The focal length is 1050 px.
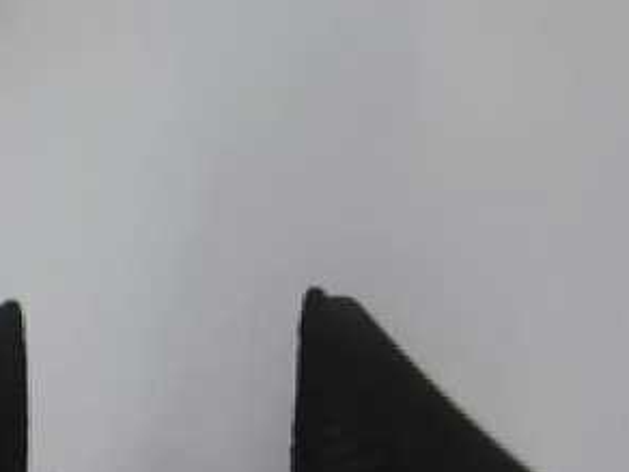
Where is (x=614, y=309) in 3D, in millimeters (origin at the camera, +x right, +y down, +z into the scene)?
(105, 25, 396)

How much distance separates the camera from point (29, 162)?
38.6 centimetres

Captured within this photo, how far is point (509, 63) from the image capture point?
448 mm

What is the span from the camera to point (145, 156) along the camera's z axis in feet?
1.30

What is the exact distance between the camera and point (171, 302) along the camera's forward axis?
368mm

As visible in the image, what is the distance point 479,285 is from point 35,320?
158 millimetres

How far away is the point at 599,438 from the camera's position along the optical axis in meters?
0.37

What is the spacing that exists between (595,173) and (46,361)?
221mm

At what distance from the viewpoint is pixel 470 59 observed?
0.45 meters

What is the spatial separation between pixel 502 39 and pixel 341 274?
137mm

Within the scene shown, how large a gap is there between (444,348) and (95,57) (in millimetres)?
176

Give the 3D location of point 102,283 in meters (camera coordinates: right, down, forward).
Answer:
(-0.074, 0.017, 0.367)

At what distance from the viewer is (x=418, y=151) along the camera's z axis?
0.42 meters

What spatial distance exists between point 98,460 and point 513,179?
0.19 meters

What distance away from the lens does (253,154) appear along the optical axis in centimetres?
40.5

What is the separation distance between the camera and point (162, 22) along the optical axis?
0.43 metres

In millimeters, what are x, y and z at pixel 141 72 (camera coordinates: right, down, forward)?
(-69, -66, 416)

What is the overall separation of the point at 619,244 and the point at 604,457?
83 millimetres
